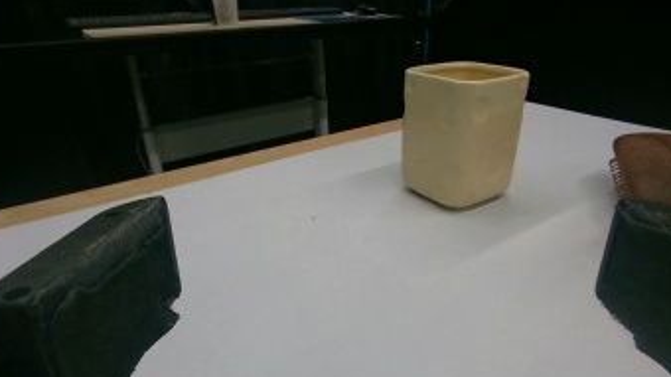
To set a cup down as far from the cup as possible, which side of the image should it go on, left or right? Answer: left
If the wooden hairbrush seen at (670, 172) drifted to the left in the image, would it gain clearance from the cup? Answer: no
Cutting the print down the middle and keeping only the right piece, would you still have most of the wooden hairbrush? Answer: yes
